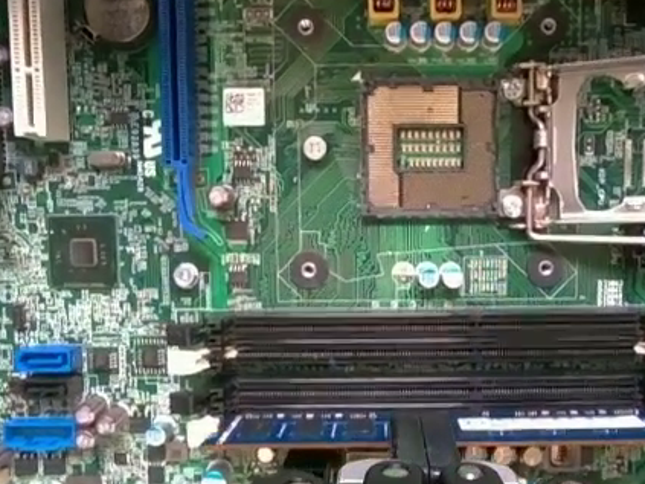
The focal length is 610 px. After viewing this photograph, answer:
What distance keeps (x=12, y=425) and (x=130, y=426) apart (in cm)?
3.5

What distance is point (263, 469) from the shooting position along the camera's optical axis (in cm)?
18.8

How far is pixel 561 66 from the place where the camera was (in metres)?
0.174

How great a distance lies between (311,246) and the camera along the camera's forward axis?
7.50 inches

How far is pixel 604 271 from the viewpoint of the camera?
0.599 ft

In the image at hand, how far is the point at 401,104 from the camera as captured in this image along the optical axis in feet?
0.609

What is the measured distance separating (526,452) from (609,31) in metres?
0.131

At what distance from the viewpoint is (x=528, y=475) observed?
7.18 inches

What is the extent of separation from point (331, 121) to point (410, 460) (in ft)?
0.342

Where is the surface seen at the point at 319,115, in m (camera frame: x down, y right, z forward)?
(-0.039, -0.001, 0.189)

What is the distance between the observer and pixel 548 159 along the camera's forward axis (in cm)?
17.5

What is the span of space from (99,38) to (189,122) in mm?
39

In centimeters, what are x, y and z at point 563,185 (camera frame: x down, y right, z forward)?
(-1.7, 7.2, 17.6)

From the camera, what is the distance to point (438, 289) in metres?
0.187

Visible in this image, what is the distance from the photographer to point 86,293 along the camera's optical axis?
0.197 m

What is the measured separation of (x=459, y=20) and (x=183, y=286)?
0.387 feet

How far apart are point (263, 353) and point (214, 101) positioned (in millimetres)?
79

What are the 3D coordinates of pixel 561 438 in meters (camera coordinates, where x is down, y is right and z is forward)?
(0.056, 0.068, 0.163)
